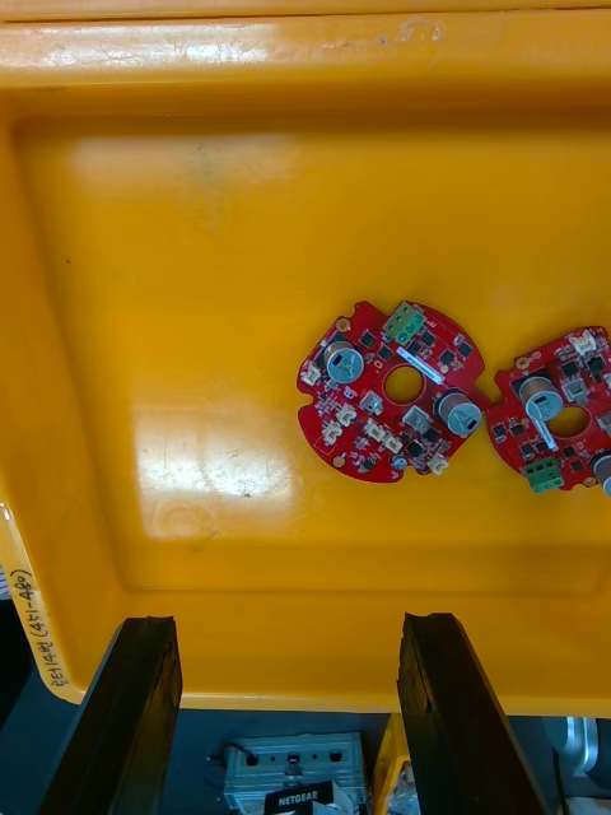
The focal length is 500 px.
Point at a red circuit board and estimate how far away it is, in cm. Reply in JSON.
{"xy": [439, 344], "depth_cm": 23.2}
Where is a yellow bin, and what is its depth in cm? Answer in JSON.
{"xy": [168, 245], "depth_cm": 22.3}
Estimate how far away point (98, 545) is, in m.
0.290
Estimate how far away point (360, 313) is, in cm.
22.9
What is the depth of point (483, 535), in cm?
29.3
